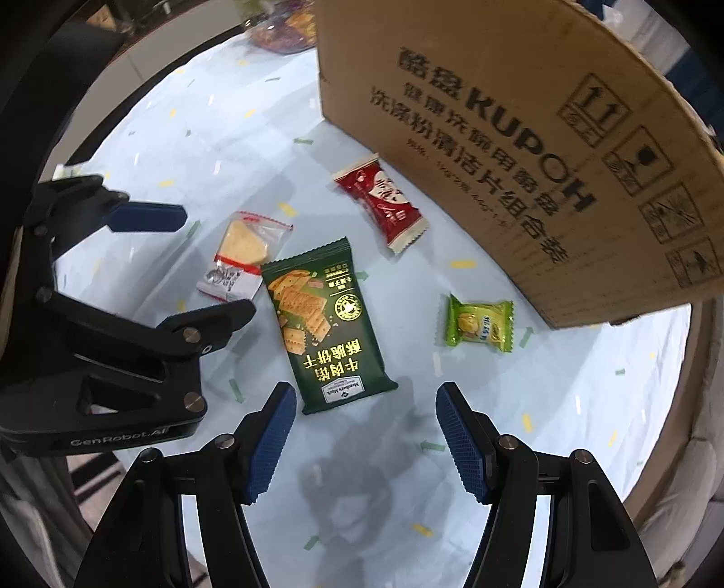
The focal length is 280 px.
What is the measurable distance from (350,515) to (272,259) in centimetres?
16.2

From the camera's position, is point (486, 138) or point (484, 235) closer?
point (486, 138)

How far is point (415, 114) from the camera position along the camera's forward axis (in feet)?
0.371

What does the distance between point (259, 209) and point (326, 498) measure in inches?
7.29

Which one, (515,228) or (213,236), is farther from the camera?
(213,236)

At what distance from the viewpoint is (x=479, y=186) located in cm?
12.2

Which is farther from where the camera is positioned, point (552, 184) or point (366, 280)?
point (366, 280)

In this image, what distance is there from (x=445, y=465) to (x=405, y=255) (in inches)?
5.07

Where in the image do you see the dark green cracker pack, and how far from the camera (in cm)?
[324,324], 14.4 cm

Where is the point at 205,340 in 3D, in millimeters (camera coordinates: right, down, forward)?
(-62, 11, 95)

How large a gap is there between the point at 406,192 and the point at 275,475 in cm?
19.4

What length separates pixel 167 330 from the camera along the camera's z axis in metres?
0.082

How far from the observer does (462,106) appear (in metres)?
0.089

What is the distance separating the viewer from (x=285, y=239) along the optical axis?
16.2 centimetres

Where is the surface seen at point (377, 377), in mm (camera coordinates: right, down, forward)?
(6, 34, 140)

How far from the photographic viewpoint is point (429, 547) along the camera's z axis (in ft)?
0.433

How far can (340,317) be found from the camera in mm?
145

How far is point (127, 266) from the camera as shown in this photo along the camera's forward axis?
0.505 ft
